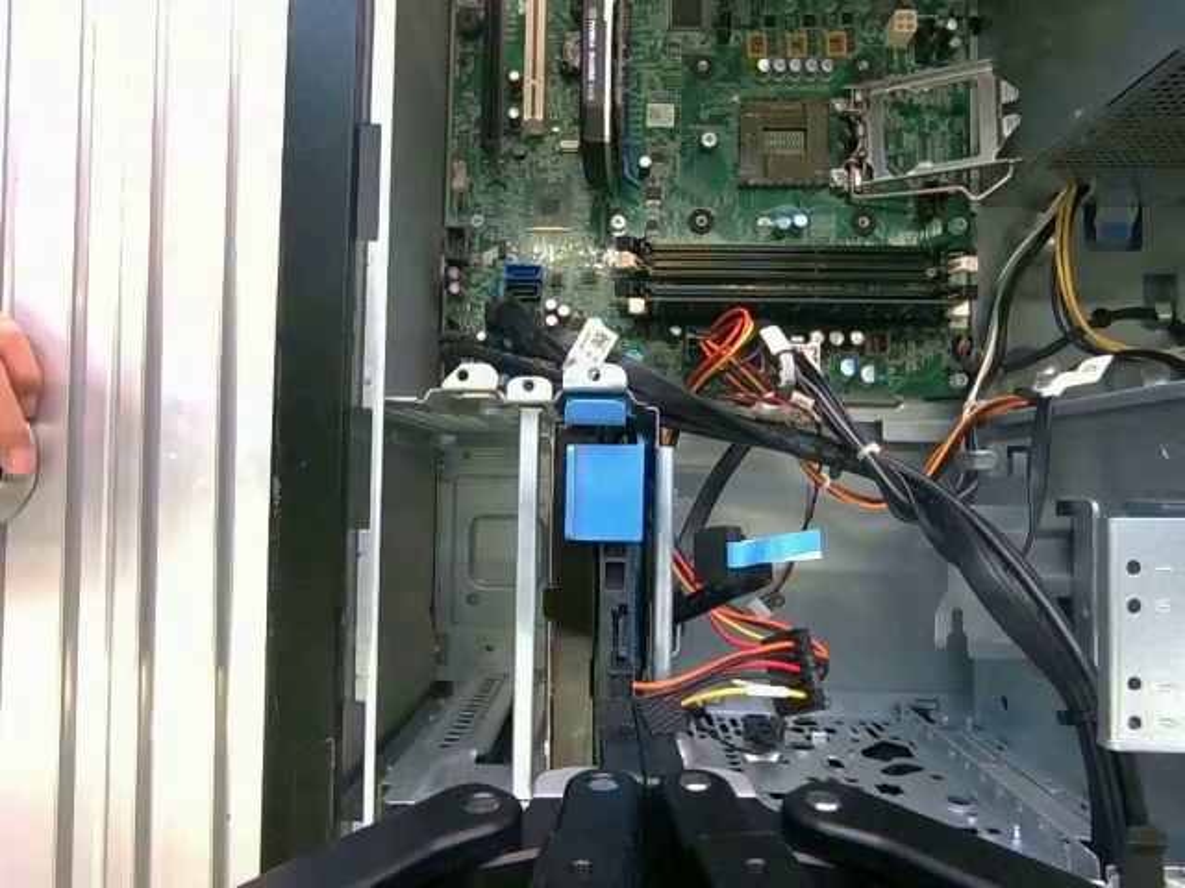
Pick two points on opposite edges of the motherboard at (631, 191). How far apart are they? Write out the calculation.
Physical size: about 24.4 cm
Endpoints: (446, 186), (970, 201)
Size in the image = sqrt((970 - 446)^2 + (201 - 186)^2) = 524 px
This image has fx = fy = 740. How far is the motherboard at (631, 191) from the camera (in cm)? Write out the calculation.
Depth = focal length * physical size / size in the image = 740 * 24.4 / 524 = 34.5 cm
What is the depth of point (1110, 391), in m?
0.249
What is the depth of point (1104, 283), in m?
0.345
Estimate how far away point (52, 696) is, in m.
0.368
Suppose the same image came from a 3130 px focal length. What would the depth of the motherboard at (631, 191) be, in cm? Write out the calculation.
Depth = focal length * physical size / size in the image = 3130 * 24.4 / 524 = 145.7 cm
